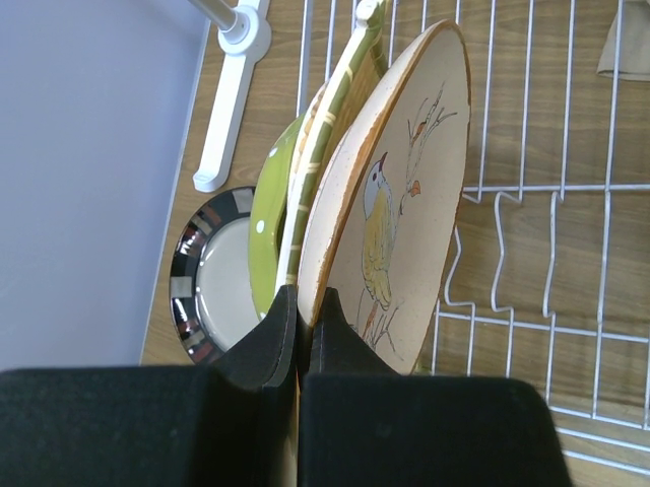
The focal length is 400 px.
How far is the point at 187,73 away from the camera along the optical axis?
0.55m

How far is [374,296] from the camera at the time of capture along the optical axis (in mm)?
198

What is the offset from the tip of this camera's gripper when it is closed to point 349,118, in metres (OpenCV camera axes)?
(0.016, -0.078, 0.031)

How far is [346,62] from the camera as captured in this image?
165 mm

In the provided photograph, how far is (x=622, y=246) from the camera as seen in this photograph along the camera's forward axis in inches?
12.12

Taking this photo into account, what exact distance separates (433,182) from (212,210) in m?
0.30

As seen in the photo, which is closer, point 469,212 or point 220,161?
point 469,212

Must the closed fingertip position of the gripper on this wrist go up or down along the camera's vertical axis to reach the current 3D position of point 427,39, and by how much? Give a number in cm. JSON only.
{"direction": "up", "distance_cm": 9.3}

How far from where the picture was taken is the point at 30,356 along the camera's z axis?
1.470 ft

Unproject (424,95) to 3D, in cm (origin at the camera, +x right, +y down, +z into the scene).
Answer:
(4.3, -6.9, 17.9)

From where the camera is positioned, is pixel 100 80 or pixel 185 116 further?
pixel 185 116

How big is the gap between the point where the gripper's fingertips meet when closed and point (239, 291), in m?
0.32

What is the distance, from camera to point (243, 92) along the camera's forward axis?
0.47 metres

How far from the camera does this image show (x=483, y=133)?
0.35 meters

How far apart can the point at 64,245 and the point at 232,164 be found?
21.3 cm

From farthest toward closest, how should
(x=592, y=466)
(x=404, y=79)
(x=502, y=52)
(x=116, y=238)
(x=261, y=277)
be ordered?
(x=116, y=238) → (x=502, y=52) → (x=592, y=466) → (x=261, y=277) → (x=404, y=79)

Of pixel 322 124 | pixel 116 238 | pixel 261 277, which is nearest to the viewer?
pixel 322 124

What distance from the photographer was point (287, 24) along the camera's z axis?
17.88 inches

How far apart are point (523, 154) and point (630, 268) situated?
122mm

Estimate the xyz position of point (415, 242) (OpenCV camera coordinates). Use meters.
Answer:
(0.052, -0.003, 0.237)

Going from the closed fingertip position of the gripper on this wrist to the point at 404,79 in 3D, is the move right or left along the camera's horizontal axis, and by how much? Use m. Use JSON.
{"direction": "right", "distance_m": 0.031}

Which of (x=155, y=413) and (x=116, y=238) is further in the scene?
(x=116, y=238)

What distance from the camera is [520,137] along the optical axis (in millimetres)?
342

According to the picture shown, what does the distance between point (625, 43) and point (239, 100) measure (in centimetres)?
37.0

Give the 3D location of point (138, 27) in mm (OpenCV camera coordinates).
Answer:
(-229, -267, 475)

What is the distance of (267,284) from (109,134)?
38.0 cm

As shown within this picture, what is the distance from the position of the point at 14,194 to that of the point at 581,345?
1.789 feet
